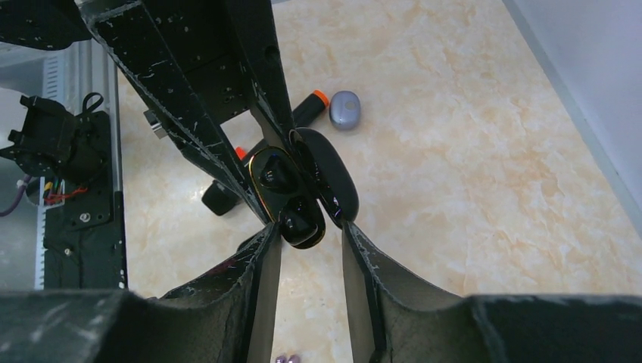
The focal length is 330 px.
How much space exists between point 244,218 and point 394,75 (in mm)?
336

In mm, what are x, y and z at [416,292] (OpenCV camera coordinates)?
(21, 24, 73)

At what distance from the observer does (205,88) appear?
18.1cm

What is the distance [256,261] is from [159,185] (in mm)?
475

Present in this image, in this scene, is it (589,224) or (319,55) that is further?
(319,55)

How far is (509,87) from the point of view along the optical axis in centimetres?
52.4

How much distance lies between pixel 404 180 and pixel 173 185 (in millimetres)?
353

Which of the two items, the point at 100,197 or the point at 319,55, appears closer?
the point at 100,197

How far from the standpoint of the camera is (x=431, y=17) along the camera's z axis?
0.579 m

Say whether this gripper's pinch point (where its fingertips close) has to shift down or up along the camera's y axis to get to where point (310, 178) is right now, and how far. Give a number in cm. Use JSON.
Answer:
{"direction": "up", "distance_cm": 2.3}

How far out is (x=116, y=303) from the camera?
3.3 centimetres

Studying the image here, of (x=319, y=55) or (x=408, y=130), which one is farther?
(x=319, y=55)

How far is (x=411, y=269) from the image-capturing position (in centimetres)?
44.5

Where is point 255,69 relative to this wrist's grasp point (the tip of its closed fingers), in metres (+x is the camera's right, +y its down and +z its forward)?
(-0.028, -0.075, 0.008)

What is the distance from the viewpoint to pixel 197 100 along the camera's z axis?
0.491 feet

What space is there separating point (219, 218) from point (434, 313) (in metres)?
0.474

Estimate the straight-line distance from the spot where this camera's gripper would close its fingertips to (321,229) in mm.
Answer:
7

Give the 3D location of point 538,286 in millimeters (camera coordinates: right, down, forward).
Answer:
(287, 135, 428)

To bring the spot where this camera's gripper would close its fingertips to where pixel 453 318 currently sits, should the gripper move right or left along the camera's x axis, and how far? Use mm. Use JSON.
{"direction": "right", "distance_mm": 20}

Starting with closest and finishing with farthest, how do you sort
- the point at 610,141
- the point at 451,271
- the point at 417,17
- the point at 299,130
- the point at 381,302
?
the point at 381,302 < the point at 299,130 < the point at 451,271 < the point at 610,141 < the point at 417,17

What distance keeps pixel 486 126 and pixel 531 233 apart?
170 mm

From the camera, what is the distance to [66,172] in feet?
1.535

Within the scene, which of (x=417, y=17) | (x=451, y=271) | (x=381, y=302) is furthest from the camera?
(x=417, y=17)

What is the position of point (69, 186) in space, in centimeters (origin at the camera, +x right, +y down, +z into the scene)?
(-39.2, 0.4, 50.3)

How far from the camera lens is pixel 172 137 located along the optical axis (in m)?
0.190

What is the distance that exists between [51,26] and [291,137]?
17.4cm

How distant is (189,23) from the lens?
14.8 centimetres
